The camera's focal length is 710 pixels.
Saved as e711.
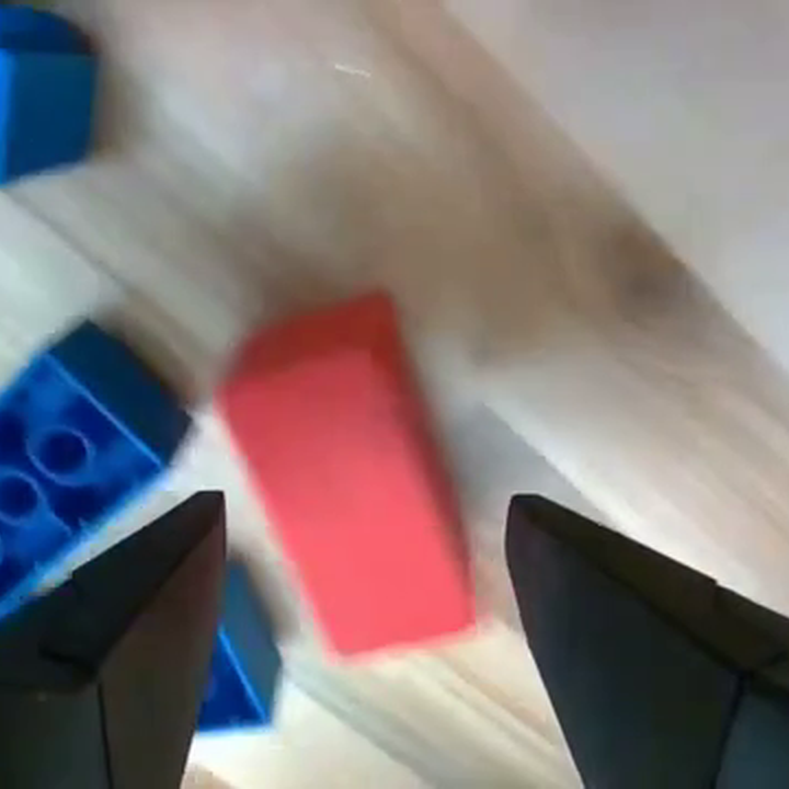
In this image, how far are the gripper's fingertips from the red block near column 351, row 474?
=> 1 cm.
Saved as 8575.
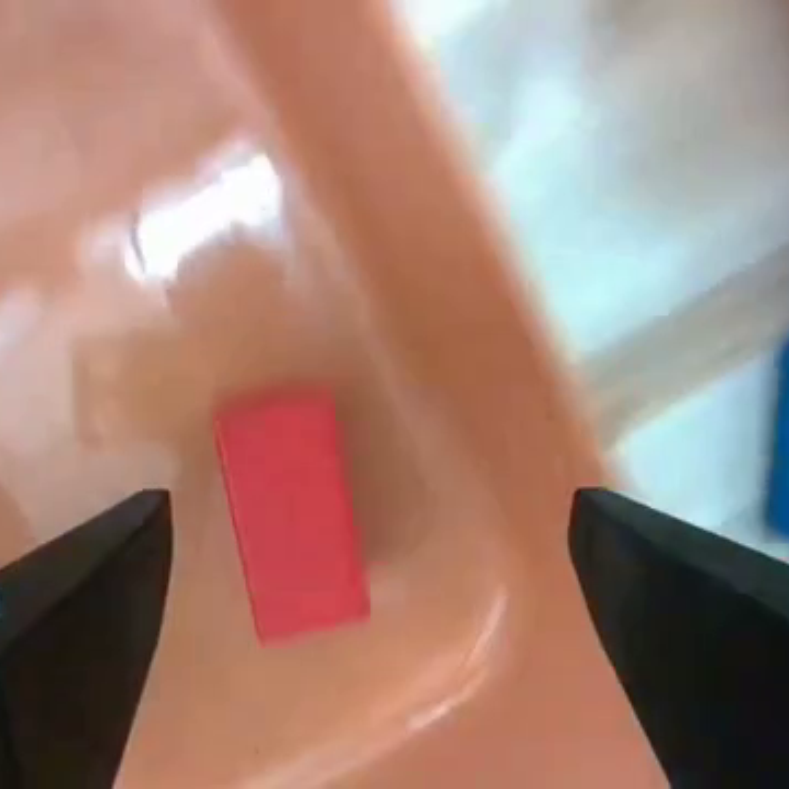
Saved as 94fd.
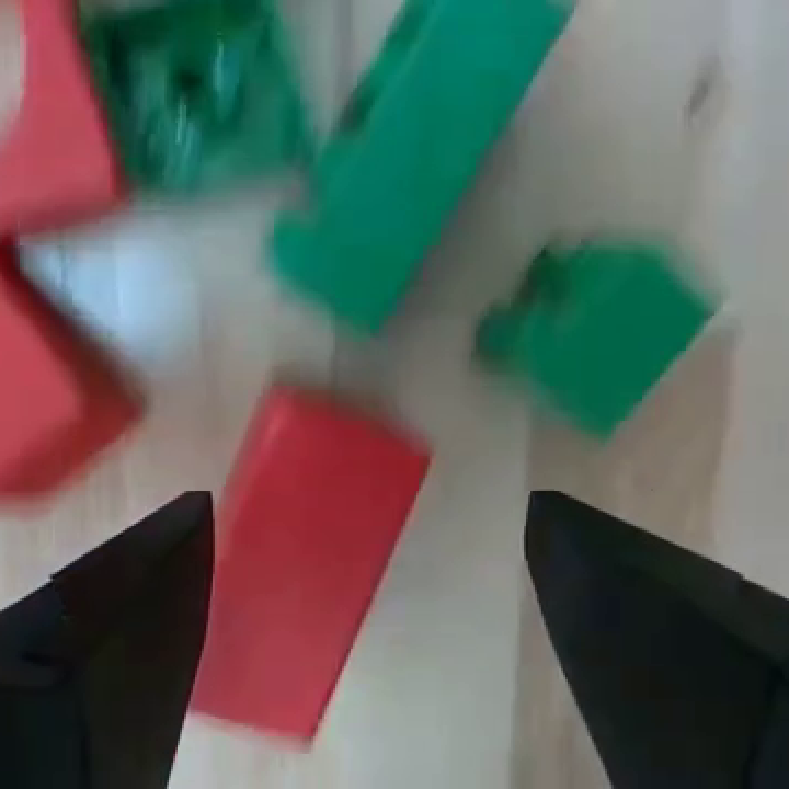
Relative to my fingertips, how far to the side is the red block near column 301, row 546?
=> Left 1 cm.
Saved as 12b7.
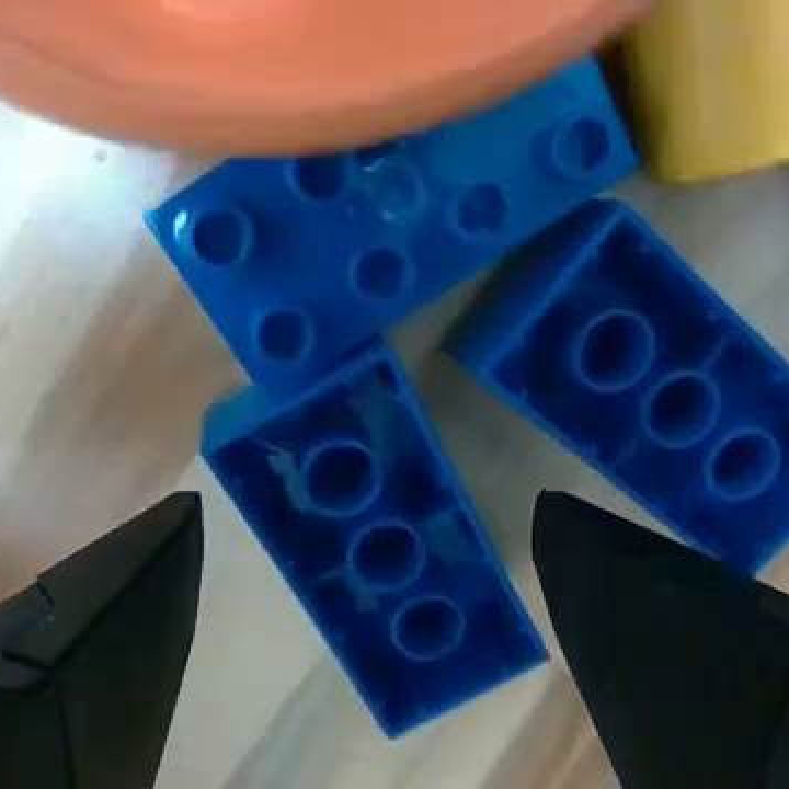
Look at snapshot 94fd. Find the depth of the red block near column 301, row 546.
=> 12 cm.
